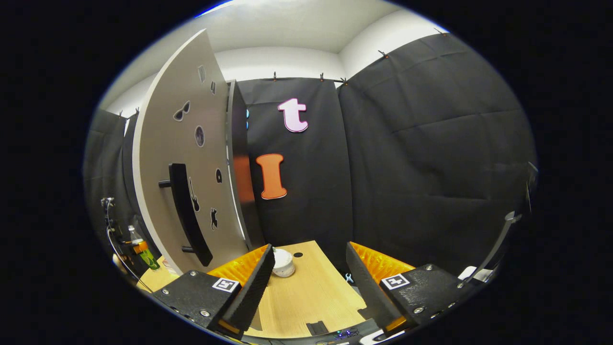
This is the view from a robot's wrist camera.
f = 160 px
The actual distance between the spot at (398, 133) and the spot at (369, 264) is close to 703 mm.
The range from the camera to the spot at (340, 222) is 944 mm.
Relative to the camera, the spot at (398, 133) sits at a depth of 599 mm.
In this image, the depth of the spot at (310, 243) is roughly 861 mm.
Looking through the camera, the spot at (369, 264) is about 91 mm away.
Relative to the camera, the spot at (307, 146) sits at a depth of 881 mm.
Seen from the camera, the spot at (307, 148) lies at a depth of 881 mm.
